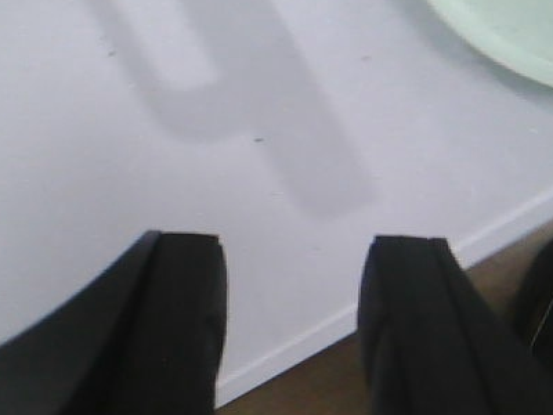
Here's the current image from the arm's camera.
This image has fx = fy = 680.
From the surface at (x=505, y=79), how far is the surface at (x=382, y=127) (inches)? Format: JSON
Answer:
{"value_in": 2.2}
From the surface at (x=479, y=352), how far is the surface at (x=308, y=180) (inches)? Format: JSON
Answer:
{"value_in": 8.9}
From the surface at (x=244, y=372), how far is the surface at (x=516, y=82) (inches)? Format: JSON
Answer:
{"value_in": 7.1}
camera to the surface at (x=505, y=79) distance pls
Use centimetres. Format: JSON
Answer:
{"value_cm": 28.1}
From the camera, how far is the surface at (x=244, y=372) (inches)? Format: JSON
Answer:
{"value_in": 12.9}
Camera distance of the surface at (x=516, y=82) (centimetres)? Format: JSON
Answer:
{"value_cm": 28.0}
